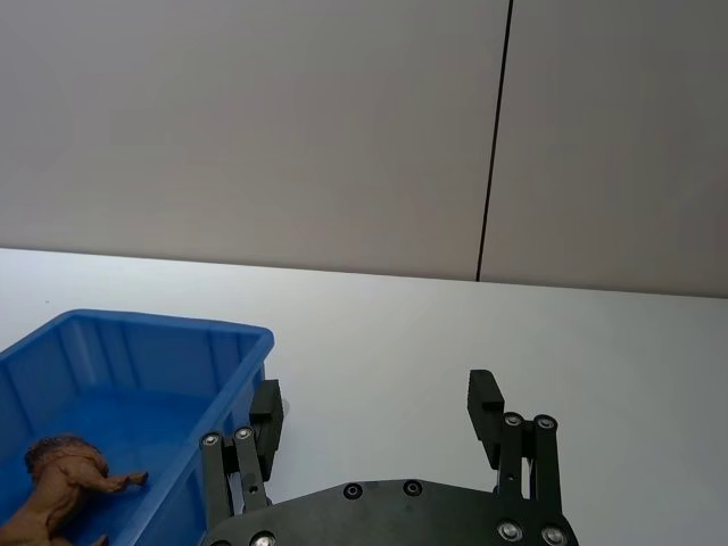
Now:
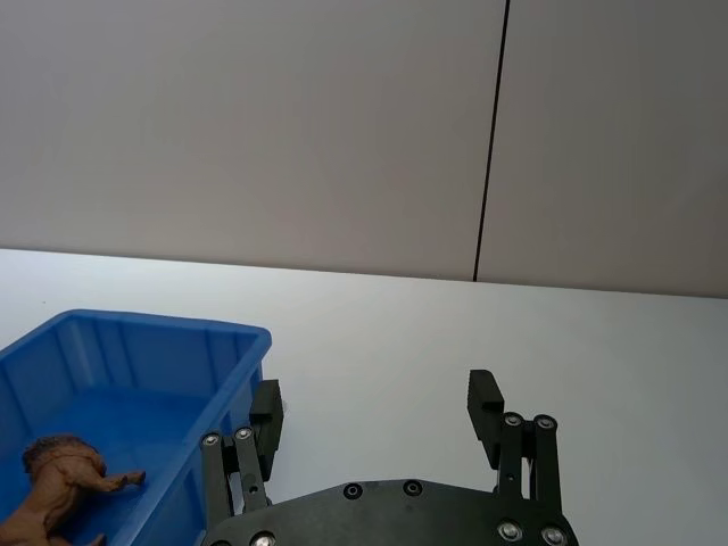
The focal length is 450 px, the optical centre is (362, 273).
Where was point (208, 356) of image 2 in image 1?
[211, 356]
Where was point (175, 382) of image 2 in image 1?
[178, 382]
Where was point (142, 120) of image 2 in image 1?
[145, 119]
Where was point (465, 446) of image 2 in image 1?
[465, 446]
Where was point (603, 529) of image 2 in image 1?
[607, 531]
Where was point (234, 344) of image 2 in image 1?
[237, 344]
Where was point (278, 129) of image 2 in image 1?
[280, 128]
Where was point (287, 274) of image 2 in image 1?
[289, 274]
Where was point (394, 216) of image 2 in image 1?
[396, 216]
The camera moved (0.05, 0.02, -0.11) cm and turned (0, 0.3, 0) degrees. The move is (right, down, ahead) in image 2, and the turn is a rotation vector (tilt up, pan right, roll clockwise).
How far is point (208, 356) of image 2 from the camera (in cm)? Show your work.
Same point in image 1: (211, 356)
Lens distortion: small
With the camera's turn undone = (211, 356) rotated by (0, -0.3, 0) degrees = (208, 356)
Parallax in x = 208 - 208 = 0 px, too small to triangulate
Depth ≈ 35.2 cm
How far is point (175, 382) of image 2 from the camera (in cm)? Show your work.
Same point in image 1: (178, 382)
Lens distortion: small
With the camera's turn undone = (178, 382) rotated by (0, -0.3, 0) degrees = (175, 382)
Parallax in x = 175 - 175 = 0 px, too small to triangulate
Depth ≈ 36.8 cm
